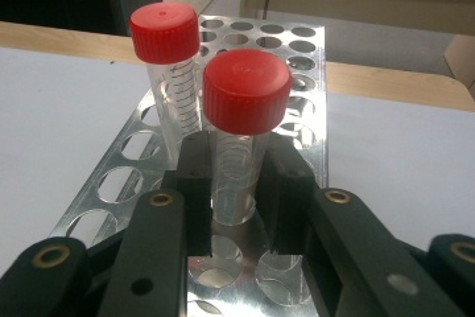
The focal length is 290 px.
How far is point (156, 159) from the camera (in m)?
0.13
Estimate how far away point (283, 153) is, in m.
0.08
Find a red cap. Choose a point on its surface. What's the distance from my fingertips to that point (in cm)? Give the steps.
Where the fingertips would meet: pixel (234, 175), depth ≈ 11.2 cm
Red cap: pixel (164, 23), depth ≈ 8.3 cm
Ahead = object depth - fingertip depth = 8.3 - 11.2 = -2.9 cm
Right of the fingertips ≈ -2.3 cm
Down from the fingertips ≈ -4.6 cm
Total distance = sqrt(ahead^2 + right^2 + down^2) = sqrt((-2.9)^2 + (-2.3)^2 + (-4.6)^2) = 5.9 cm
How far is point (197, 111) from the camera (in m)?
0.10
